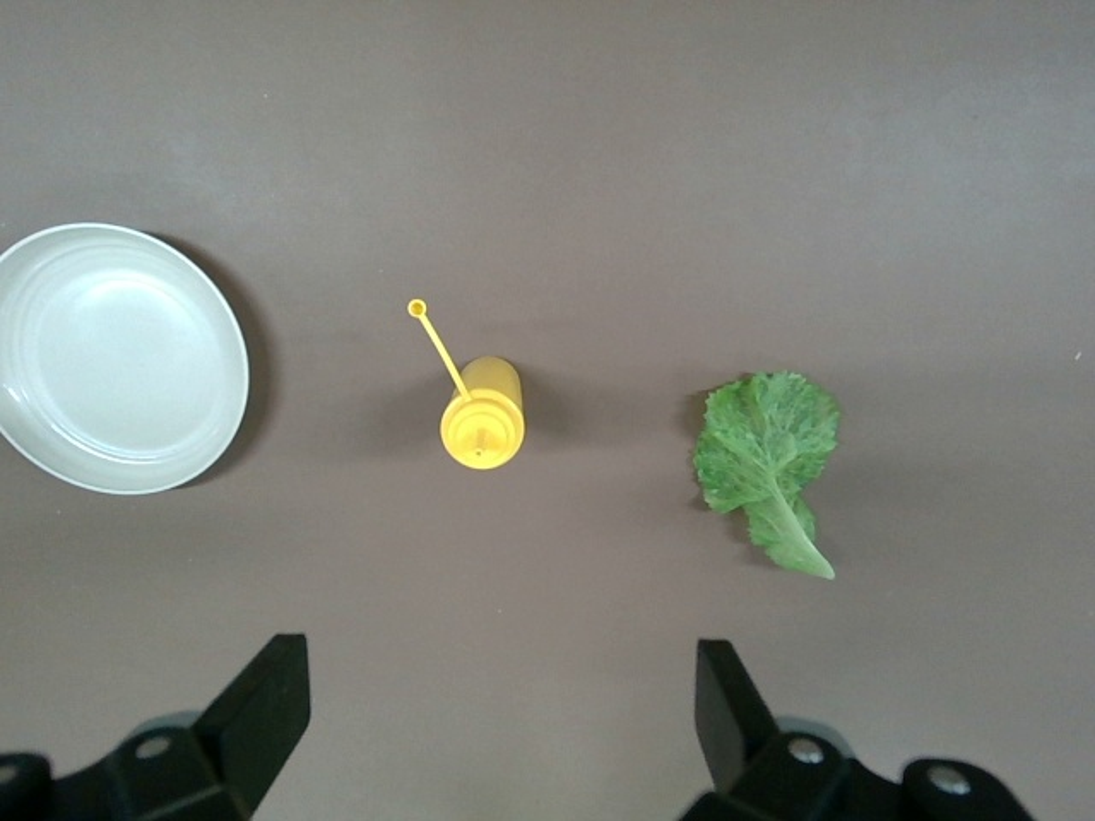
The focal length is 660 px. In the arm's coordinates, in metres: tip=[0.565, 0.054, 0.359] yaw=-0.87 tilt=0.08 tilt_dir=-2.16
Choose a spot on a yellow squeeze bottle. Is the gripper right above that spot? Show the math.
Yellow squeeze bottle: pixel (485, 414)
Where the gripper would land: (520, 446)
Offset right in the picture ≈ -0.019 m
Offset up in the picture ≈ 0.019 m
Picture right, in the arm's axes = (cos(yaw), sin(yaw)) = (cos(-0.87), sin(-0.87)) = (0.645, -0.764)
Picture up, in the arm's axes = (-sin(yaw), cos(yaw)) = (0.764, 0.645)
Move = offset right * picture right + offset up * picture up = -0.019 * (0.645, -0.764) + 0.019 * (0.764, 0.645) = (0.002, 0.027) m
Goal = tip + move = (0.565, 0.054) + (0.002, 0.027) = (0.567, 0.081) m
Distance to move = sqrt(0.002^2 + 0.027^2) = 0.027 m
Lined up (within 0.02 m)? 0.027 >= 0.02, so no
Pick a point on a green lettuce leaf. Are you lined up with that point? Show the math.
Green lettuce leaf: pixel (765, 443)
Where the gripper would land: (520, 446)
Offset right in the picture ≈ 0.187 m
Offset up in the picture ≈ -0.033 m
Picture right, in the arm's axes = (cos(yaw), sin(yaw)) = (cos(-0.87), sin(-0.87)) = (0.645, -0.764)
Picture up, in the arm's axes = (-sin(yaw), cos(yaw)) = (0.764, 0.645)
Move = offset right * picture right + offset up * picture up = 0.187 * (0.645, -0.764) + (-0.033) * (0.764, 0.645) = (0.095, -0.164) m
Goal = tip + move = (0.565, 0.054) + (0.095, -0.164) = (0.660, -0.110) m
Distance to move = sqrt(0.095^2 + (-0.164)^2) = 0.190 m
Lined up (within 0.02 m)? 0.190 >= 0.02, so no
